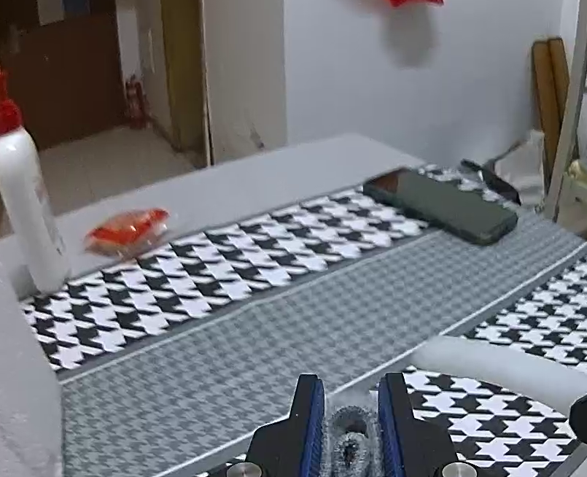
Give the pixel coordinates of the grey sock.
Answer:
(349, 456)

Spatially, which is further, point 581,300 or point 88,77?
point 88,77

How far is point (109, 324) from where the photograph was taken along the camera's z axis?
13.10 inches

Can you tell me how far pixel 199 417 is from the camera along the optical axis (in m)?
0.253

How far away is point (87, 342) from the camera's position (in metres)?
0.315

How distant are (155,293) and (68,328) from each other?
8.1 cm

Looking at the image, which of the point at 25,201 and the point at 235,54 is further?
the point at 235,54

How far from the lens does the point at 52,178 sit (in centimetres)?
277.6

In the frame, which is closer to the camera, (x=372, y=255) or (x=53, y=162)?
(x=372, y=255)

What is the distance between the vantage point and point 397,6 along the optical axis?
4.491ft

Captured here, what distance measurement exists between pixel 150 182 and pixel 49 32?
1829mm

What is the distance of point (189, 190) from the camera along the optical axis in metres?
0.532

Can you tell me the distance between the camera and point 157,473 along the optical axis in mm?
219

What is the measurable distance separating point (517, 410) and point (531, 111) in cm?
227.6

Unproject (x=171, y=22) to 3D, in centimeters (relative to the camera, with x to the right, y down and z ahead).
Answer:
(-77.3, -132.1, 246.1)

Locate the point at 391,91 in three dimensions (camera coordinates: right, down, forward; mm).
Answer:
(356, -555, 1593)

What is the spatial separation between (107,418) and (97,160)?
10.219 feet

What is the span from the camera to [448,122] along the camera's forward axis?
1.806 meters
